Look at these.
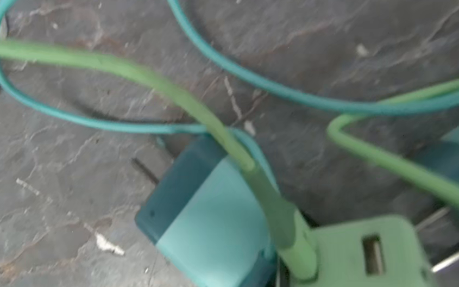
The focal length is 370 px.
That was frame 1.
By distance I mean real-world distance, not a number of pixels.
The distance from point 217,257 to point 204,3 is 94 millimetres.
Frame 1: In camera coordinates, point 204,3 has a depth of 149 millimetres.
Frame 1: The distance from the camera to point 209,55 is 148 millimetres.
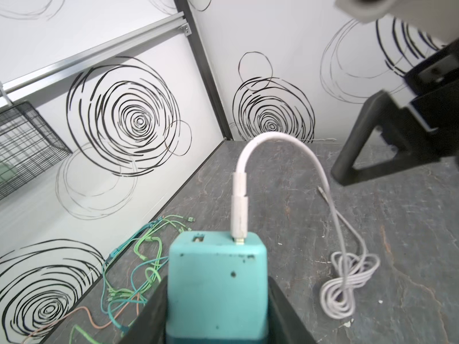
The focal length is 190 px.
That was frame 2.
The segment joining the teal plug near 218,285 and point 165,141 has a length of 628 millimetres.
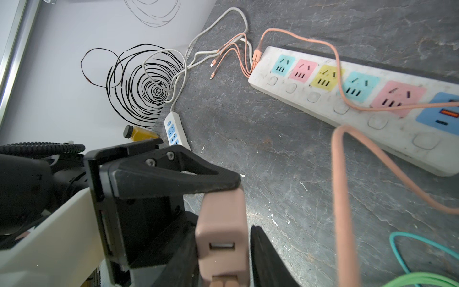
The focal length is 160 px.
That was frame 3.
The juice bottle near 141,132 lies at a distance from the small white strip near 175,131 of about 156 millimetres.
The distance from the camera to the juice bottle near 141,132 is 557 millimetres.
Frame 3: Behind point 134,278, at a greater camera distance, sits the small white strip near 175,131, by 379 millimetres.
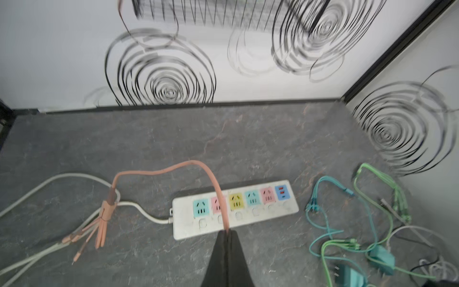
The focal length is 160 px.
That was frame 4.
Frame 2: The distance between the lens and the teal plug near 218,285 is 74 millimetres.
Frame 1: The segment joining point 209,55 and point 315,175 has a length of 61 millimetres.
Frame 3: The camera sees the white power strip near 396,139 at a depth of 177 millimetres.
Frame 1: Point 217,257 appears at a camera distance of 125 millimetres.
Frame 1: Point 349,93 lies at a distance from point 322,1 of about 34 millimetres.
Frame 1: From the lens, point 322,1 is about 141 millimetres away.
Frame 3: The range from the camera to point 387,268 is 178 millimetres.
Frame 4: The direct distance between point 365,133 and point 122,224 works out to 843 millimetres.
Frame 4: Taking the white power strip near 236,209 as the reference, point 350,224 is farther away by 61 millimetres.
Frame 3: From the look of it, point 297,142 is 275 millimetres from the camera.
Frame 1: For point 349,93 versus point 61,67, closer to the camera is point 349,93.
